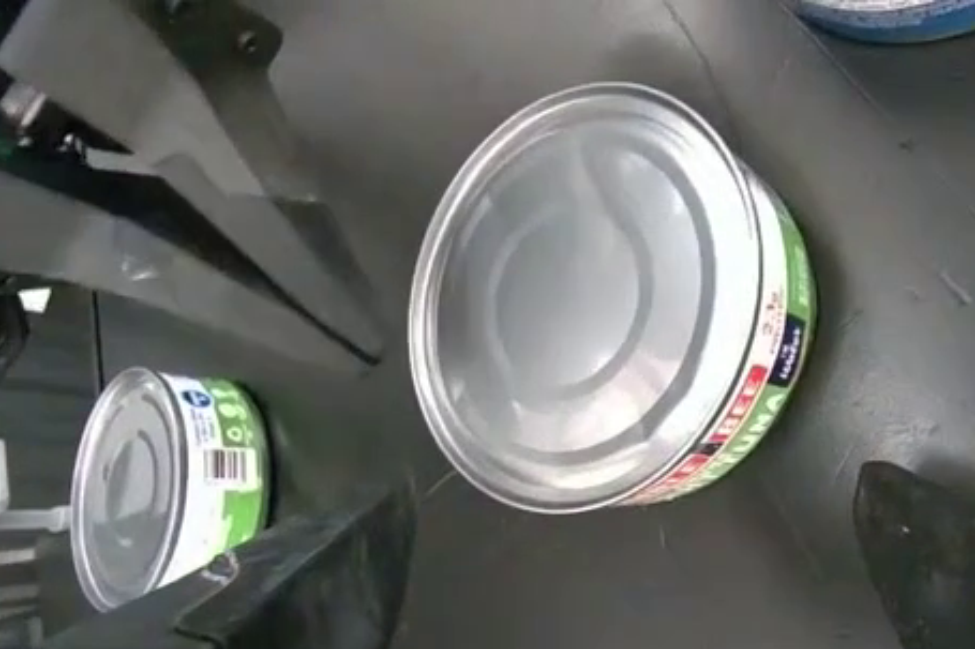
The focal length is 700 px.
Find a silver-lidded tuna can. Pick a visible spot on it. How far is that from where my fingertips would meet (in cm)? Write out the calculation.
Where the fingertips would meet: at (651, 504), depth ≈ 10.9 cm
Silver-lidded tuna can: at (616, 303), depth ≈ 12.2 cm
Forward = object depth − fingertip depth = 12.2 − 10.9 = 1.3 cm
Right of the fingertips ≈ -0.5 cm
Down from the fingertips ≈ -3.3 cm
Distance = √(forward² + right² + down²) = √(1.3² + (-0.5)² + (-3.3)²) = 3.6 cm
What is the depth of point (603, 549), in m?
0.166
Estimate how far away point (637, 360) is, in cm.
12.0
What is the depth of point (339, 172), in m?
0.256
